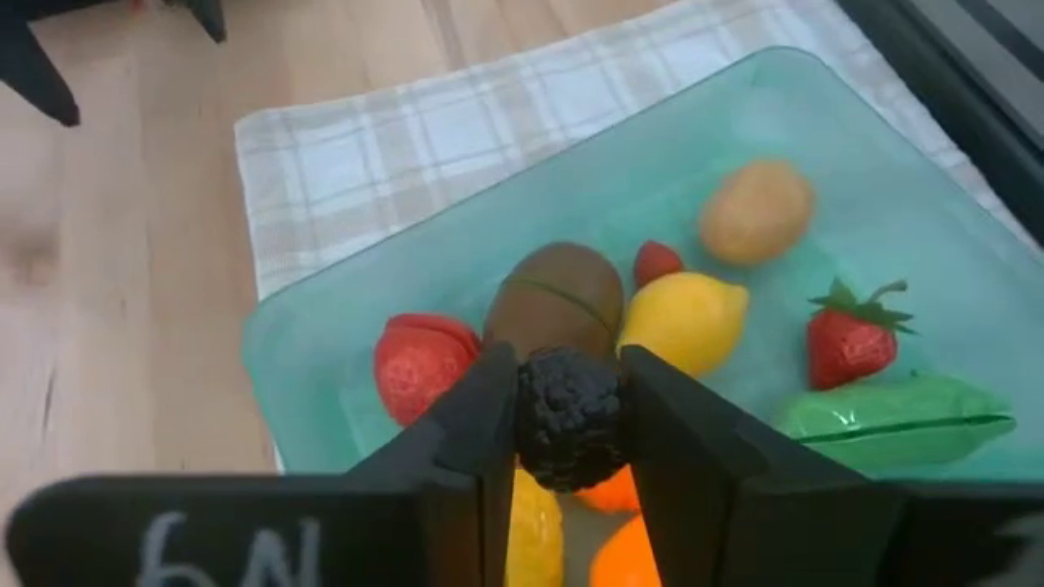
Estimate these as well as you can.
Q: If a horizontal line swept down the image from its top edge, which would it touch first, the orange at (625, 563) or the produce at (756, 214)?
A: the produce
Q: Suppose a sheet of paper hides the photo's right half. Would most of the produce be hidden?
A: yes
